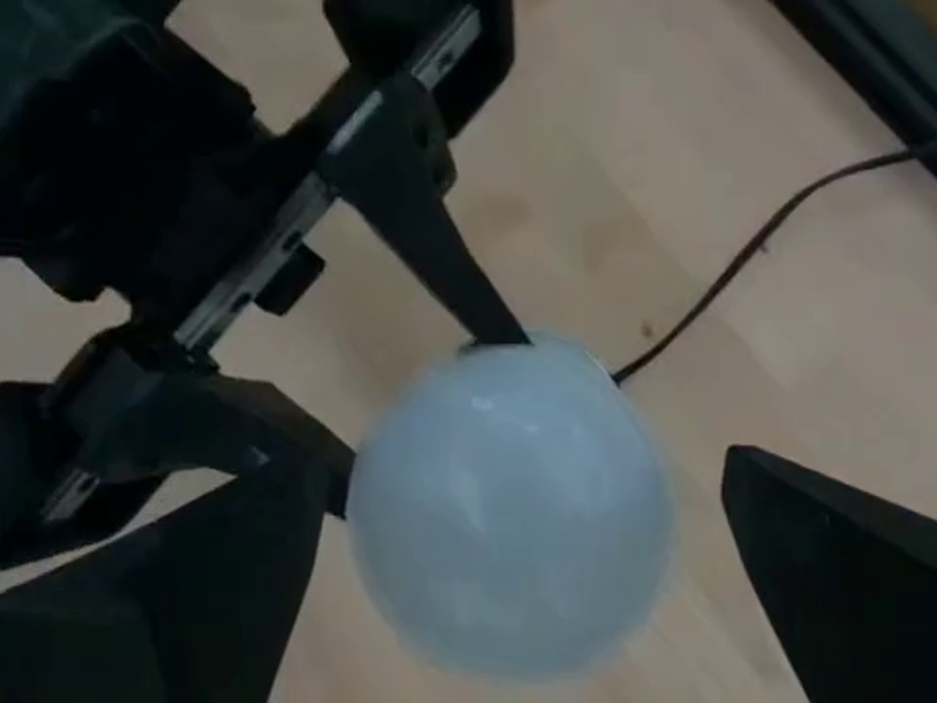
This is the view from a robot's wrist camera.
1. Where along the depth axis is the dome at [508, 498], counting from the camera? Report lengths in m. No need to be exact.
0.12
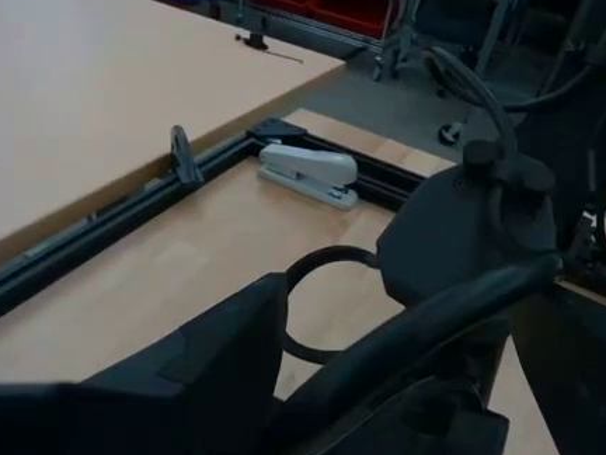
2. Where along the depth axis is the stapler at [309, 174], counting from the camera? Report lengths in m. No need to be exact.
0.51
